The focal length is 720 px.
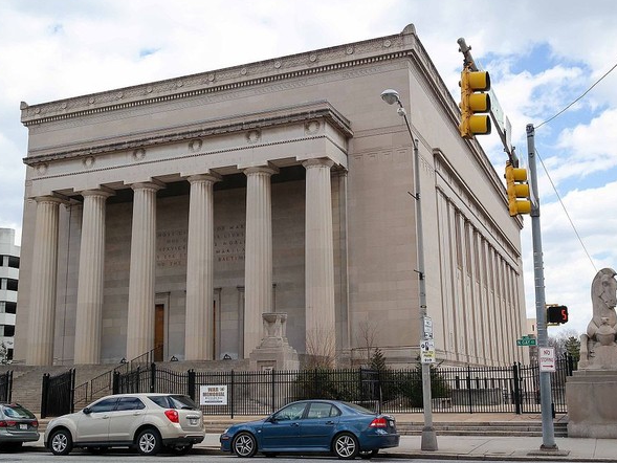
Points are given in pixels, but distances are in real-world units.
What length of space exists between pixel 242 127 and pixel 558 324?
2519cm

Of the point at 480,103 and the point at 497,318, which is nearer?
the point at 480,103

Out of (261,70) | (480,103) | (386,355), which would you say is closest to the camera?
(480,103)

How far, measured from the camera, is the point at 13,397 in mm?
35941

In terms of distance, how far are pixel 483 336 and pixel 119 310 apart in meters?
27.7

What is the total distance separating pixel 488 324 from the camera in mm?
58988

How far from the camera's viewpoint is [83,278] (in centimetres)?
4320

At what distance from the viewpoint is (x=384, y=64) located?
42.2 meters

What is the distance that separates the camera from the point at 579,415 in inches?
794

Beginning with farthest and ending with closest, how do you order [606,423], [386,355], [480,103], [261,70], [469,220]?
[469,220], [261,70], [386,355], [606,423], [480,103]

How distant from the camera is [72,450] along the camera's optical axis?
2076 cm

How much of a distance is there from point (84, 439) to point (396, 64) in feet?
96.9

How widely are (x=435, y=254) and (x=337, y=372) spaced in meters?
15.2

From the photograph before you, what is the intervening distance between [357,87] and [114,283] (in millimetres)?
20469

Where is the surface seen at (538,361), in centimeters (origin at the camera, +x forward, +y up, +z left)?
(1766, -322, -570)

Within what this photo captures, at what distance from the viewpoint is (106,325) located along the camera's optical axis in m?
47.2

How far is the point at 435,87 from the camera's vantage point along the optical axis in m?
46.5

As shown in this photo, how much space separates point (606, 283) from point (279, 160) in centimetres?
2190

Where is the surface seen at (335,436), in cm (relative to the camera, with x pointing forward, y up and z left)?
(1672, -478, -64)

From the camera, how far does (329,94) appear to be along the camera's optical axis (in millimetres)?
43305

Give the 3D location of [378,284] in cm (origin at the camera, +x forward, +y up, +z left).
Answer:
(3963, -292, -387)

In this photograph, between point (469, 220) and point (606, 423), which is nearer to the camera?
point (606, 423)

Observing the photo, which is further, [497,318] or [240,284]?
[497,318]
